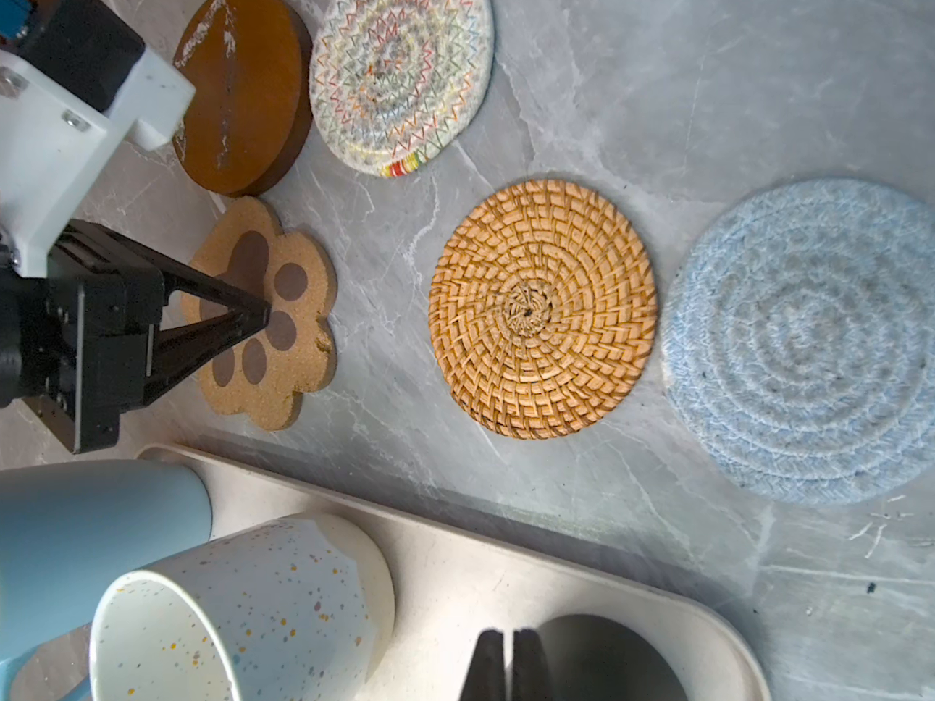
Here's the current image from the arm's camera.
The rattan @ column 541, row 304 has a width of 10.5 centimetres.
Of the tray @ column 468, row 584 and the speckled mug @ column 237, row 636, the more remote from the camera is the tray.
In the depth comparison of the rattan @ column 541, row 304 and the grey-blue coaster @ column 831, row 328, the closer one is the grey-blue coaster.
